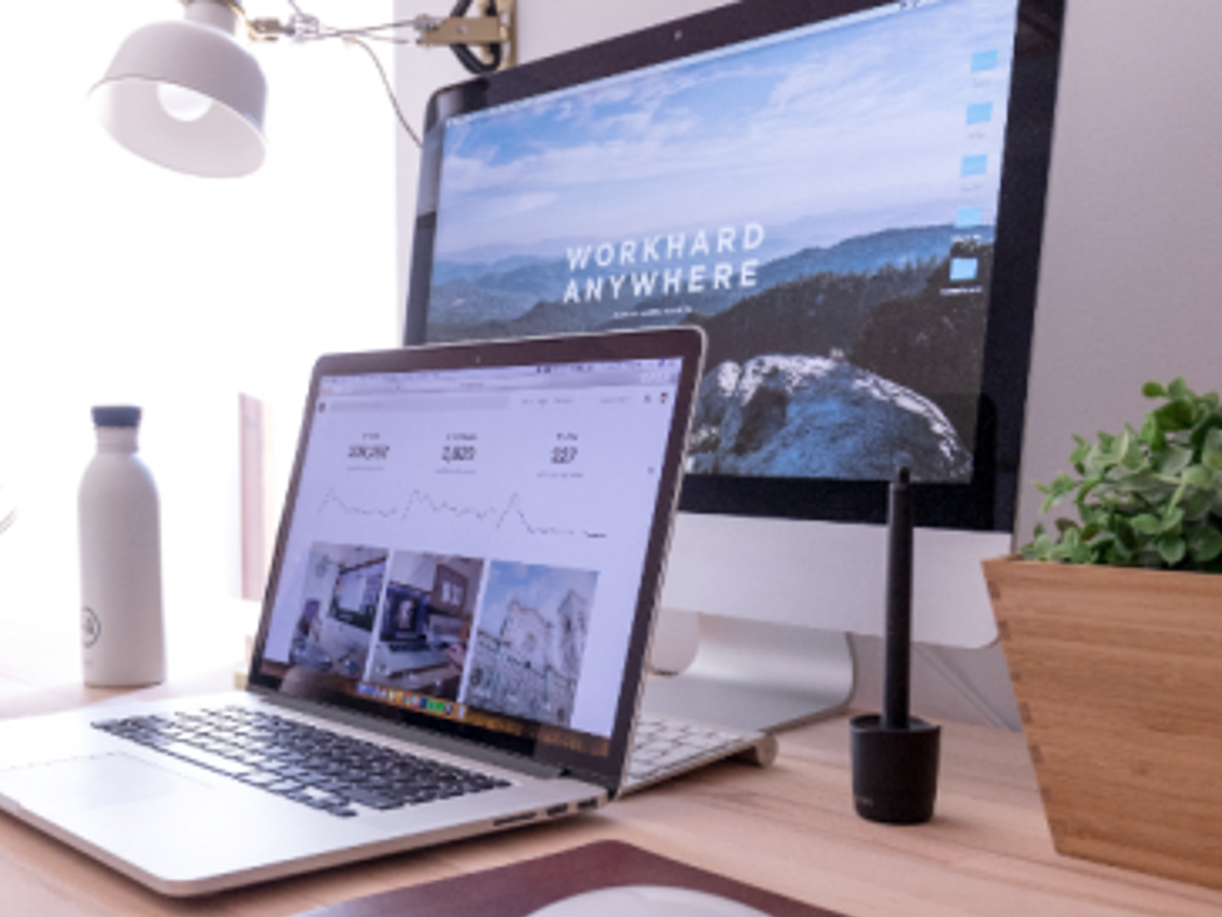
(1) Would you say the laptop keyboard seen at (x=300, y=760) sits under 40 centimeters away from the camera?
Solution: No
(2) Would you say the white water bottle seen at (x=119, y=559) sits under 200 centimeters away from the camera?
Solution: Yes
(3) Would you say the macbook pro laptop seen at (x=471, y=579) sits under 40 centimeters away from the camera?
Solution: No
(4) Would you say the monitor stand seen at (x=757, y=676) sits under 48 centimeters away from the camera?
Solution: No
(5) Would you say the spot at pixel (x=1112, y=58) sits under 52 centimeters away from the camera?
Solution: No
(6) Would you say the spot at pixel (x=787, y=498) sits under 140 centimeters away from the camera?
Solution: Yes
